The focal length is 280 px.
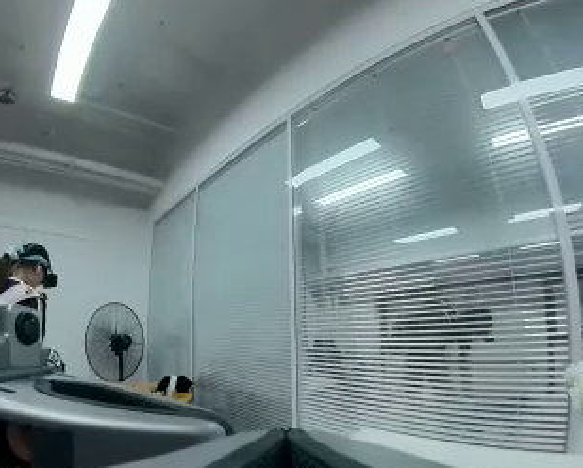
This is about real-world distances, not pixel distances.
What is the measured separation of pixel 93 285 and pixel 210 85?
87.84 inches

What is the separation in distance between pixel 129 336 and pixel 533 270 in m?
3.027

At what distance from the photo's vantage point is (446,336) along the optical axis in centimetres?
79.6

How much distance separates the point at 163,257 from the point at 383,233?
7.330ft

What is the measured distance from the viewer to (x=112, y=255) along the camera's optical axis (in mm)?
2695

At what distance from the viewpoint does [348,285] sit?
1112mm

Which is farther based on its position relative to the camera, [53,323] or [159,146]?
[159,146]

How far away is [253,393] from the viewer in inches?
53.09

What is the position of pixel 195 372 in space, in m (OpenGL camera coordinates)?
(-0.703, -0.976, -1.813)

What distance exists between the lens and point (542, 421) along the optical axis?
518 millimetres

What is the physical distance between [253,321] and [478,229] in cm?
114.3

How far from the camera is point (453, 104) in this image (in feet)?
3.139

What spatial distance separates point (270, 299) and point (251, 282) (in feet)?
0.633

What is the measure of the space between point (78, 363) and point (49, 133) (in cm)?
233.0

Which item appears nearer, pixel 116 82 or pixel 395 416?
pixel 395 416

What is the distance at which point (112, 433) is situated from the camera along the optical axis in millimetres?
67

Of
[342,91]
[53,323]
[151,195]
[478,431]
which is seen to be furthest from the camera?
[151,195]

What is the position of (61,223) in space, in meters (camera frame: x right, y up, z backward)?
(-2.328, 0.203, -2.470)

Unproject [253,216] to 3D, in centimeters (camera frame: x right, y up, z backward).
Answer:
(-22.0, 10.7, -167.2)

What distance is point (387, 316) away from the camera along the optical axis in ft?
3.156

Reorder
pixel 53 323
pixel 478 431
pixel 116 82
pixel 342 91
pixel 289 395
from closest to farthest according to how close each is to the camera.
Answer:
1. pixel 478 431
2. pixel 289 395
3. pixel 342 91
4. pixel 53 323
5. pixel 116 82

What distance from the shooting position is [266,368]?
51.80 inches
